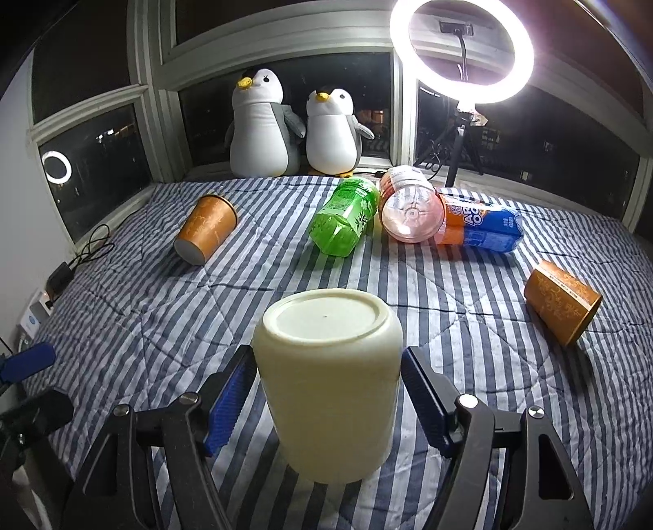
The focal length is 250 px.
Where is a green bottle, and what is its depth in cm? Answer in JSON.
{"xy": [336, 227], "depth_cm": 28.3}
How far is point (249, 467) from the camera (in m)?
0.140
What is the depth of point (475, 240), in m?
0.290
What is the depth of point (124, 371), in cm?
19.4
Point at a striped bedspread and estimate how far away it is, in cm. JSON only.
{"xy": [143, 324], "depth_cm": 24.4}
